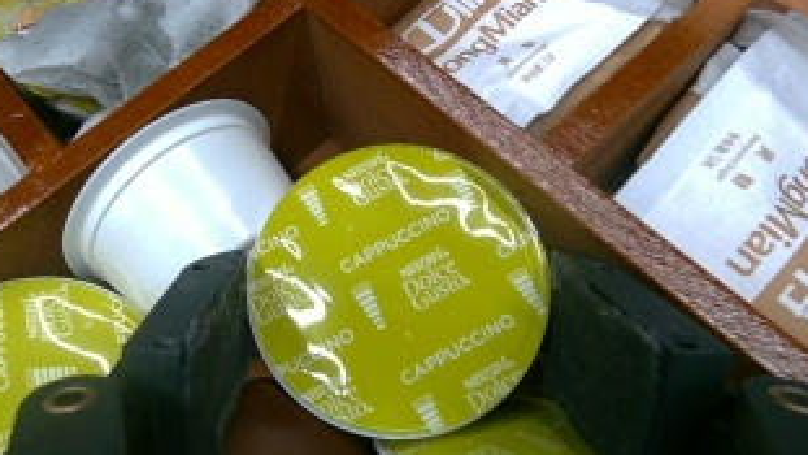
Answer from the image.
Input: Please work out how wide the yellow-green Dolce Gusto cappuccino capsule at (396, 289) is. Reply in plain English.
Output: Side to side, the width of the yellow-green Dolce Gusto cappuccino capsule at (396, 289) is about 4.5cm.
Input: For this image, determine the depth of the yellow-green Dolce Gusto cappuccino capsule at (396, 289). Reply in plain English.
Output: The estimated depth of the yellow-green Dolce Gusto cappuccino capsule at (396, 289) from the camera is 8.4cm.
